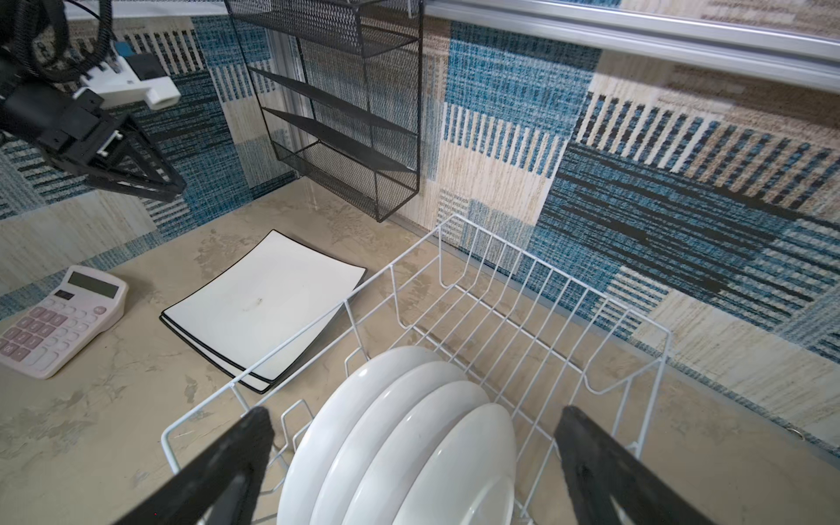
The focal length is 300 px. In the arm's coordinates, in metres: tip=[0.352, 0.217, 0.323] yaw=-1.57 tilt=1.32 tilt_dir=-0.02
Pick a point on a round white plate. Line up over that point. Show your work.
Round white plate: at (427, 423)
Spot straight below the gripper: (401, 519)
Gap right in the image ≈ 0.018 m
Gap up in the image ≈ 0.051 m
Image right, in the arm's axes = (cos(yaw), sin(yaw)) = (cos(-1.57), sin(-1.57)) = (0.001, -1.000)
Image up, in the arm's axes = (-sin(yaw), cos(yaw)) = (1.000, 0.001)
Move = gap right × image right + gap up × image up = 0.018 × (0.001, -1.000) + 0.051 × (1.000, 0.001) = (0.051, -0.018) m
Goal = tip + move = (0.352, 0.217) + (0.051, -0.018) = (0.403, 0.199) m
Length of the move = √(0.051² + (-0.018)²) = 0.054 m
Already lined up (within 0.02 m)? 0.054 ≥ 0.02, so no
